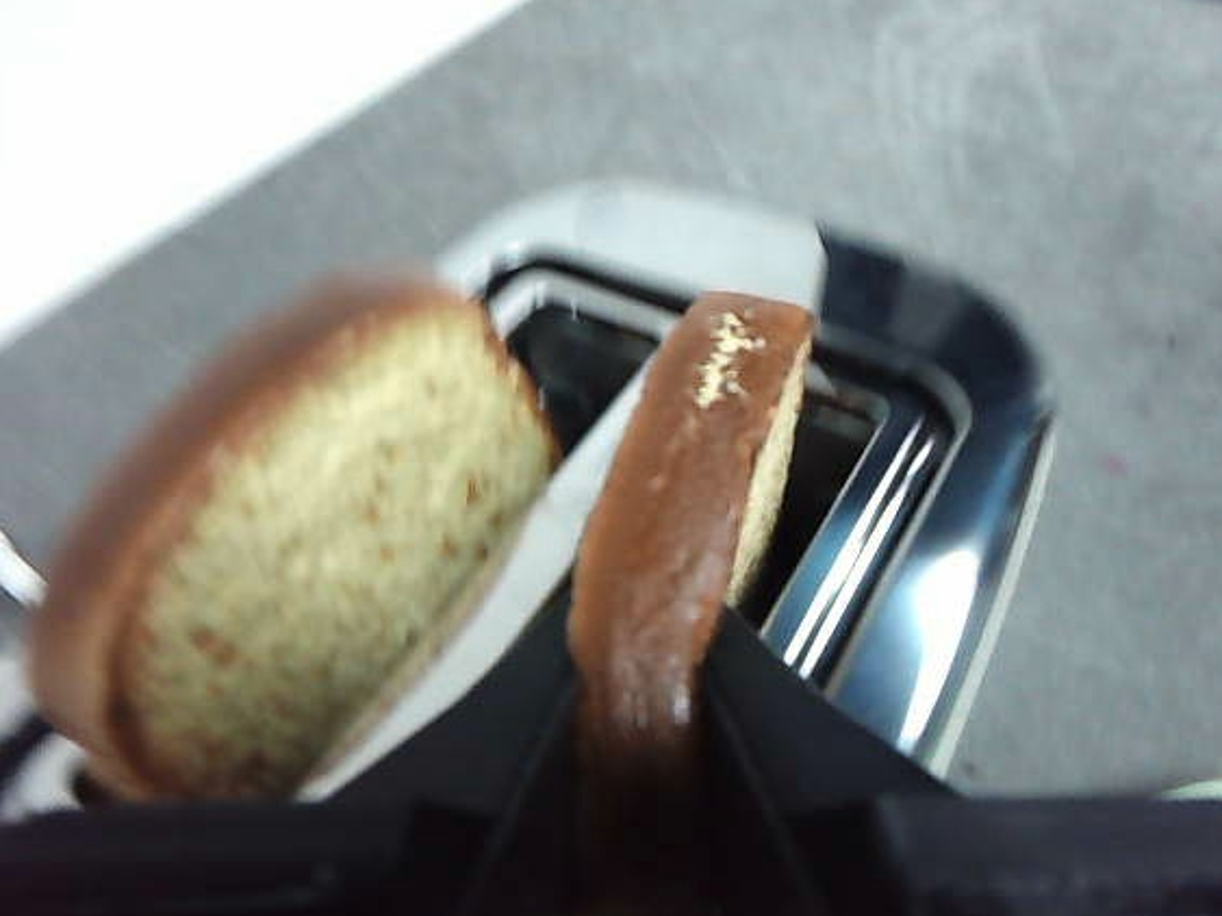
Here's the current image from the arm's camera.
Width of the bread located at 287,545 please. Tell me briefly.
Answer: My estimate is 0.064 metres.
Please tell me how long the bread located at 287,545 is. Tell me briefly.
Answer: I'd guess 0.101 metres.
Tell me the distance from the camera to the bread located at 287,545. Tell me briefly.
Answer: The bread located at 287,545 sits about 0.170 metres away.
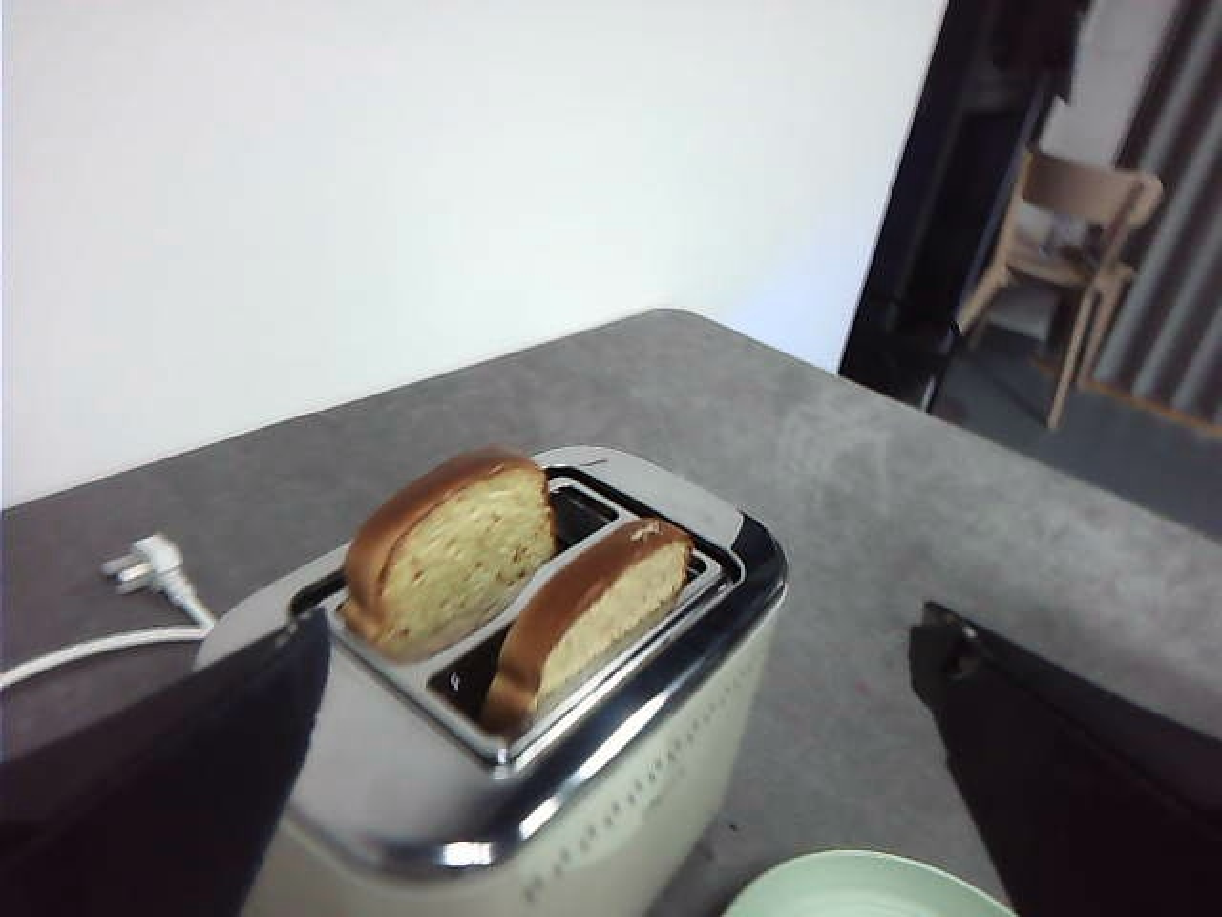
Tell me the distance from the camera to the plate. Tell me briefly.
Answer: The plate sits about 0.457 metres away.
